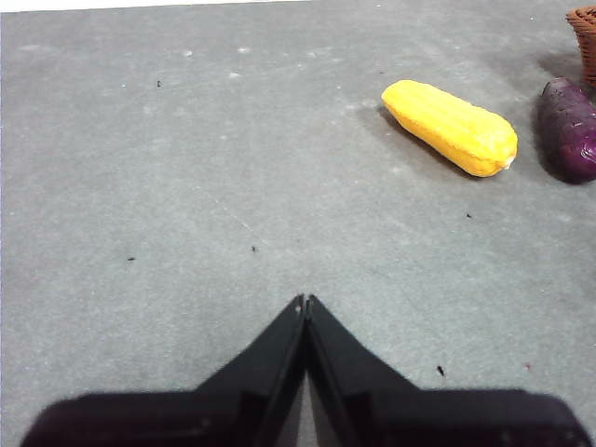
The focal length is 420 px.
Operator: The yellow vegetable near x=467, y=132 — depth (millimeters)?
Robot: Estimated at 304 millimeters.
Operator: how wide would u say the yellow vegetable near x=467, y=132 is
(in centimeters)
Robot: My estimate is 4 centimeters.
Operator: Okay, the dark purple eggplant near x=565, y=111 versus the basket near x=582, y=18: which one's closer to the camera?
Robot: Going with the dark purple eggplant.
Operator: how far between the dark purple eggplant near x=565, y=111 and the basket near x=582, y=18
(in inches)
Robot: I get 6 inches.
